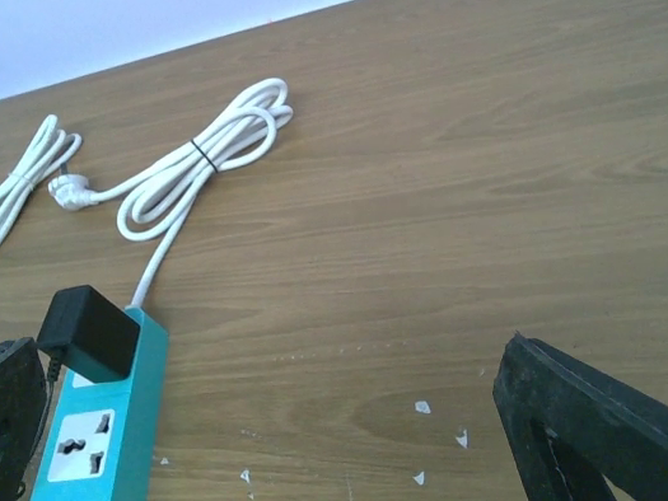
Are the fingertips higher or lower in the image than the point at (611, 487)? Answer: The fingertips are higher in the image.
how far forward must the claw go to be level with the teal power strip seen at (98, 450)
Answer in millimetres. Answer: 101 mm in the pointing direction.
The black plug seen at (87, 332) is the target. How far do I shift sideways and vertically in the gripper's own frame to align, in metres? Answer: The gripper should go 0.095 m left and 0.105 m down.
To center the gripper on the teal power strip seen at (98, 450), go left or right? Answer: Confirmed: left.
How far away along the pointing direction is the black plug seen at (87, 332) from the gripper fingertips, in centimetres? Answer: 12.9 cm ahead.
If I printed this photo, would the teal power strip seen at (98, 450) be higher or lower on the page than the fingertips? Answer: The teal power strip seen at (98, 450) is lower in the photo.
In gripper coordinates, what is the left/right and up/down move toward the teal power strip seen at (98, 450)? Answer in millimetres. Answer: Shift 89 mm left and 159 mm down.
